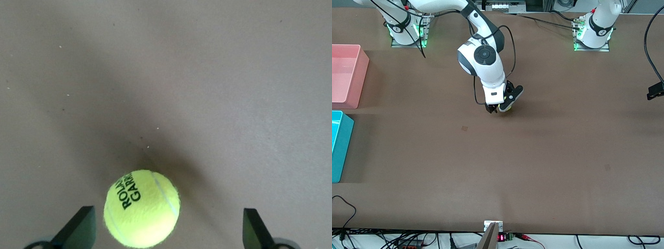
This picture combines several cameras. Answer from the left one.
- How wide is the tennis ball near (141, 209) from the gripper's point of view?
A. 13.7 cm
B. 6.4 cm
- B
